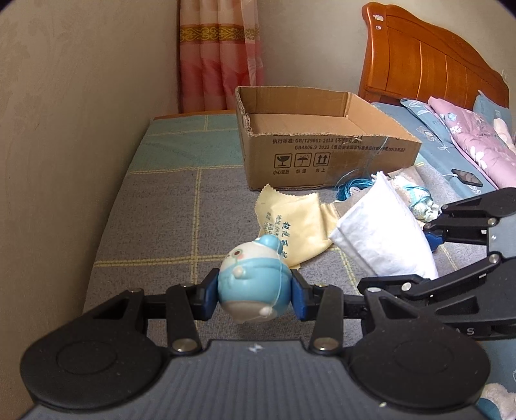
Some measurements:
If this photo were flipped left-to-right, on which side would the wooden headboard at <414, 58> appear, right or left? Left
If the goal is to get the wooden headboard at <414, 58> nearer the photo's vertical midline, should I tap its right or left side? Right
